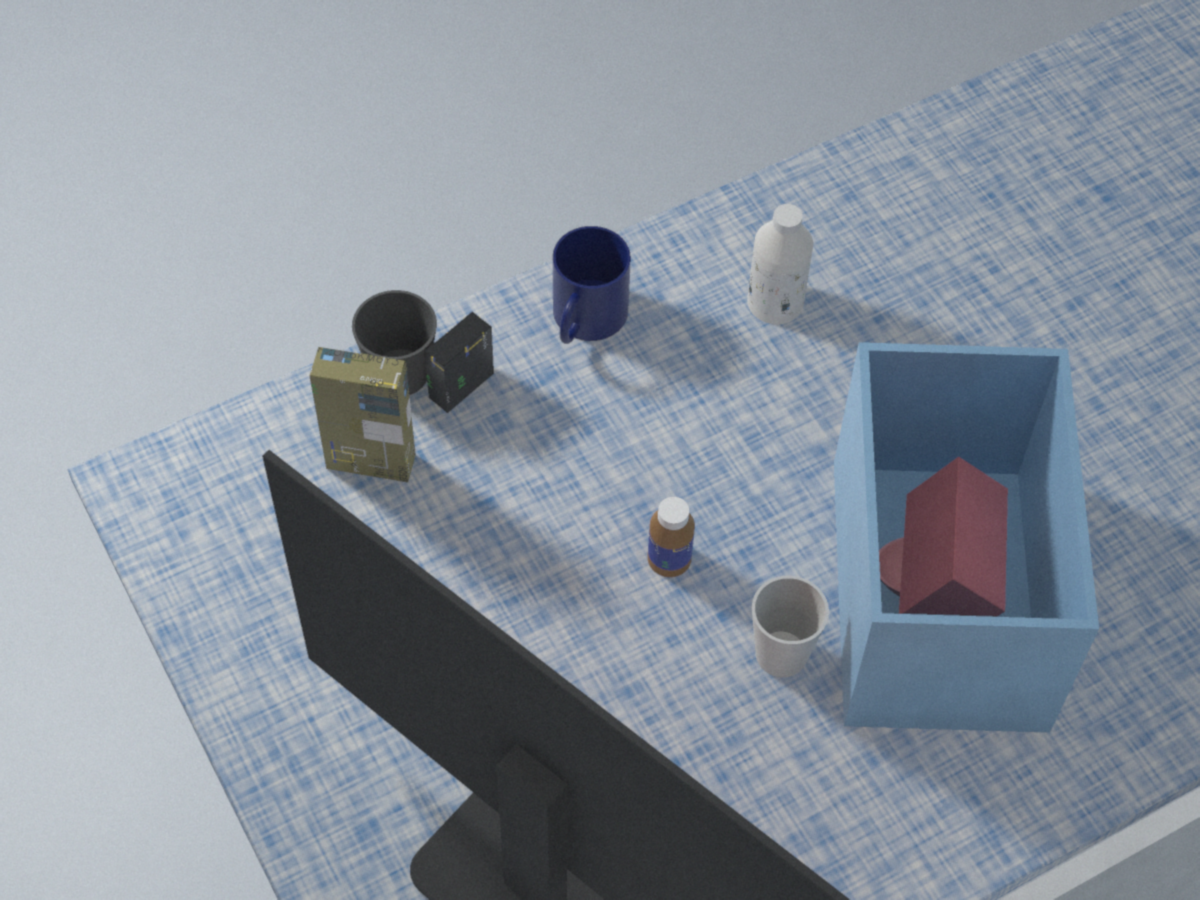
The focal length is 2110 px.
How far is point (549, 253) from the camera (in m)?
3.523
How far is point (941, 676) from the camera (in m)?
1.942
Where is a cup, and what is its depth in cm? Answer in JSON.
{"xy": [397, 331], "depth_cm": 224.1}
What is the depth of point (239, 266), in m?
3.499
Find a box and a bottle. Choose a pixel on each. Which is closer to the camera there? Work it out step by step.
Box: pixel (955, 545), depth ≈ 196.4 cm
Bottle: pixel (780, 267), depth ≈ 220.6 cm
Comparison: 196.4 < 220.6
Closer to the camera: box
